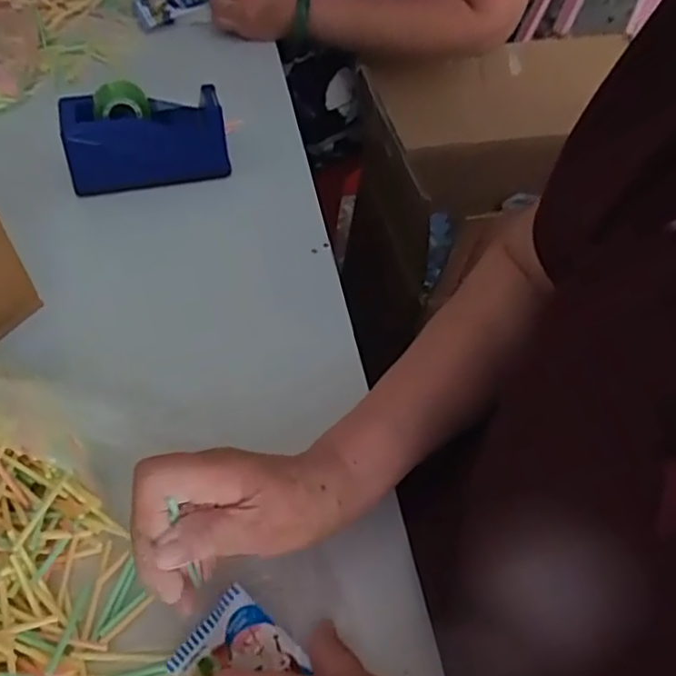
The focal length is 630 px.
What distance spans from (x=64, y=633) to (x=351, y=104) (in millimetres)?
763

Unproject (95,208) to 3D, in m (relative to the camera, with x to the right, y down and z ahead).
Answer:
(-0.229, -0.120, 0.579)

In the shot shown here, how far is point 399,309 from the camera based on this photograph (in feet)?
2.328

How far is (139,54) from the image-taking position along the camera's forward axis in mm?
783

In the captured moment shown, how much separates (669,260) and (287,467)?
0.192m

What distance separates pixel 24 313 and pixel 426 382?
0.292m

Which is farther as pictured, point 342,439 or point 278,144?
point 278,144

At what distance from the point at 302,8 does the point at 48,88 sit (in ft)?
1.010

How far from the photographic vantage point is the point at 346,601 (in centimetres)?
37.0

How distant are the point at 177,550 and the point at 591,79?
0.895 meters

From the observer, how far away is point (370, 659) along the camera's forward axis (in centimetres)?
35.5

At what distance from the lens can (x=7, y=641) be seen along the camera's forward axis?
30.4 centimetres

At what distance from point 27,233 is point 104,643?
1.211ft

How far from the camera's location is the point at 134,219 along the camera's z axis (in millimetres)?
589

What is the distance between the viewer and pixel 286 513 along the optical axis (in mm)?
316

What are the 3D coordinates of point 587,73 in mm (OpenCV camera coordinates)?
(321, -346, 950)

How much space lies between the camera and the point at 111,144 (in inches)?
21.77

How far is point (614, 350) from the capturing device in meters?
0.269

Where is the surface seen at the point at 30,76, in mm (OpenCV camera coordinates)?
(-343, -287, 689)

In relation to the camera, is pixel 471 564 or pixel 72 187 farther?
pixel 72 187

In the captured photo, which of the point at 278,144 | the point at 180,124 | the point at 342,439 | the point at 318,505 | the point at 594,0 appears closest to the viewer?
the point at 318,505

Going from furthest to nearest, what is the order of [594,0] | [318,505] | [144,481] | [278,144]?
[594,0]
[278,144]
[318,505]
[144,481]

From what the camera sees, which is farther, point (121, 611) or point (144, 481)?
point (121, 611)
